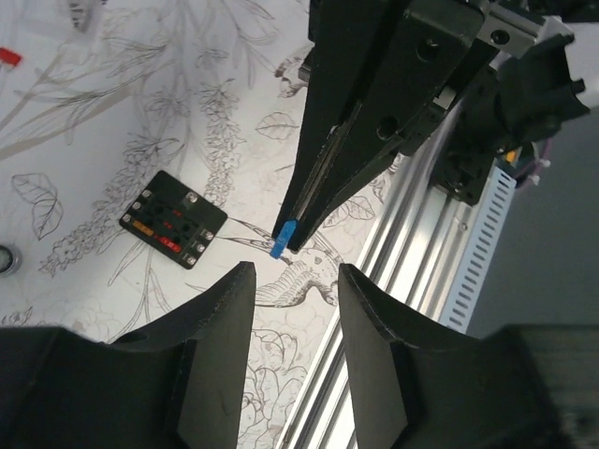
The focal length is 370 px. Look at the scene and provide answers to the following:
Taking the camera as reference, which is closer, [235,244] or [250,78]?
[235,244]

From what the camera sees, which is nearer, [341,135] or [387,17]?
[387,17]

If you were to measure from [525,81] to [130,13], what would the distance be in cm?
42.1

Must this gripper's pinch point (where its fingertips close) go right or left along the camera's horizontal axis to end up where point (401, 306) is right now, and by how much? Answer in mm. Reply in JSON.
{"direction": "right", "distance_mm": 33}

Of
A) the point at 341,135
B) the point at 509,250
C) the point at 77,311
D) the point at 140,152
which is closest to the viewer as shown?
the point at 341,135

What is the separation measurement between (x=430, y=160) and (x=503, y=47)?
34.7cm

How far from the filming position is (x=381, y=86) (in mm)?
132

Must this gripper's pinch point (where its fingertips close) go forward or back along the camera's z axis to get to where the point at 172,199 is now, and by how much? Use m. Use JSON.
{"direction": "forward", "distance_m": 0.218}

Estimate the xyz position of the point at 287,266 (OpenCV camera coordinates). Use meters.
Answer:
(-0.013, 0.044, 0.401)

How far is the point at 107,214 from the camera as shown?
0.363 metres

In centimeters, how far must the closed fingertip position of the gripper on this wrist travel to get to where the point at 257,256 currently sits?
24.8

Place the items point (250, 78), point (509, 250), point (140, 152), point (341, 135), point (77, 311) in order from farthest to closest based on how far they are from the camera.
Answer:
point (509, 250), point (250, 78), point (140, 152), point (77, 311), point (341, 135)

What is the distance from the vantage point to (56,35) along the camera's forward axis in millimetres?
376

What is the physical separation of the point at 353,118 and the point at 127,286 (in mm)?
303

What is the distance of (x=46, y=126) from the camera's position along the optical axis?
360mm

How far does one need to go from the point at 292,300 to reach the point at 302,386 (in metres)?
0.091

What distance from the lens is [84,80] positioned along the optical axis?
376mm

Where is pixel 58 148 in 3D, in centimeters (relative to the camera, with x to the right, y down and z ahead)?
(-24.0, -7.7, 36.0)

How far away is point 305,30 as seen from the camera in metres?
0.450

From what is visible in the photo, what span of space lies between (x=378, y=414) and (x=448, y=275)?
39.9 cm

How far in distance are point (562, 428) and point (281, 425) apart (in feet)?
1.294

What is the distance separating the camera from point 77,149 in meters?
0.365

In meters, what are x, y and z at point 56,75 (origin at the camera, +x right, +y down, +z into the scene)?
(-0.248, -0.154, 0.370)

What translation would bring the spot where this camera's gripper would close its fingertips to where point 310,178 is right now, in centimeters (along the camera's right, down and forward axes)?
(1.1, -3.9, 1.4)

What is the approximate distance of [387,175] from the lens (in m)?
0.448

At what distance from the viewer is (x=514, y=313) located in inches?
18.03
